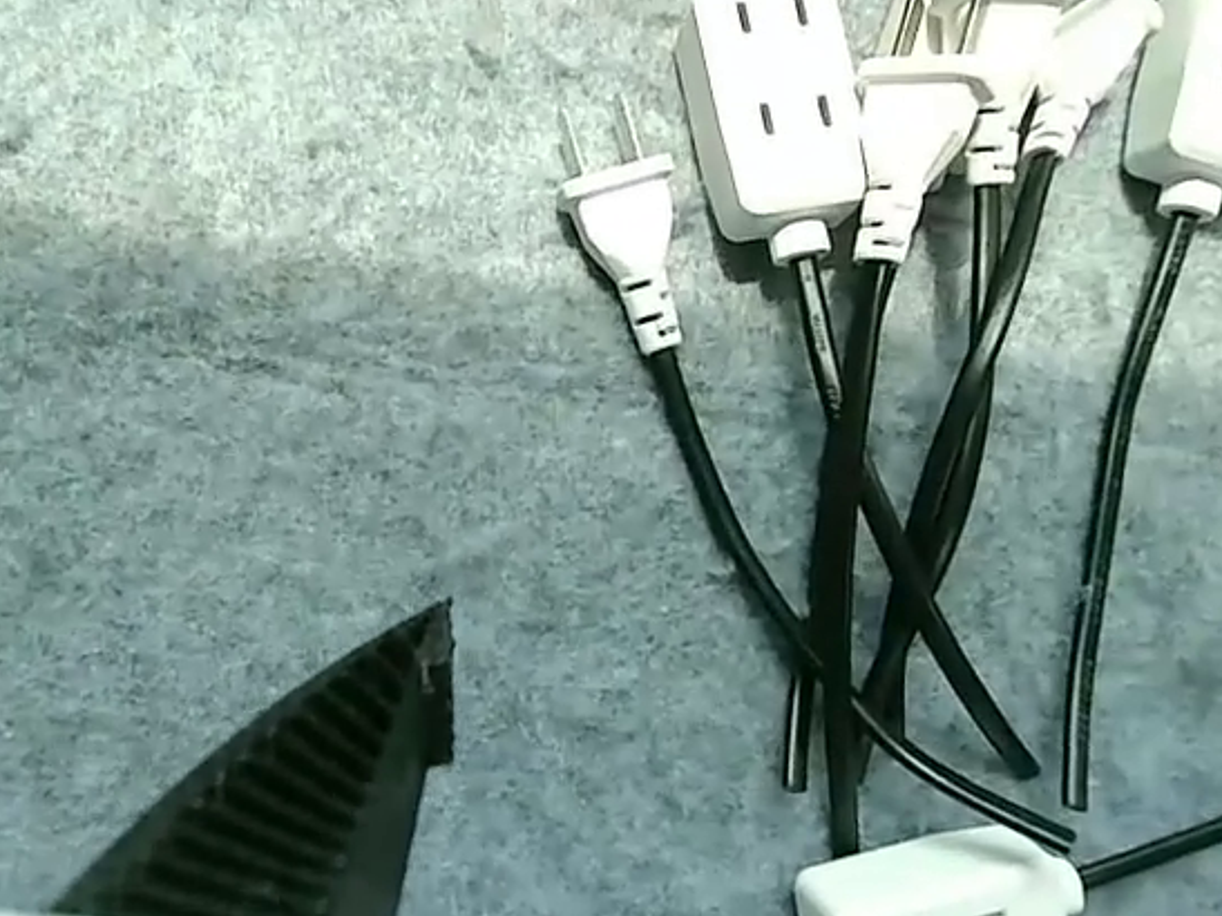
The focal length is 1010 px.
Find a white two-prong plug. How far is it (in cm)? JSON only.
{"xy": [617, 206], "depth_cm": 20.2}
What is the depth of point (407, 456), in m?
0.207
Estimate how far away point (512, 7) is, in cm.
21.3
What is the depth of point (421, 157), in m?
0.210
